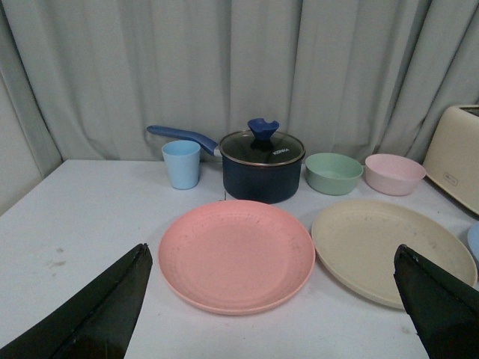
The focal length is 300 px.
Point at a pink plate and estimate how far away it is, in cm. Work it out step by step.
Pixel: (235, 257)
Endpoints: (159, 257), (314, 257)
Apparent size = 314 - 159 = 155 px
Actual size ≈ 22.0 cm
Distance = focal length × actual size / apparent size = 300 × 22.0 / 155 = 42.6 cm
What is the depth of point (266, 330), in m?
0.354
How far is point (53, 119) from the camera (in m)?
0.650
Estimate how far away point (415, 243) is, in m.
0.475
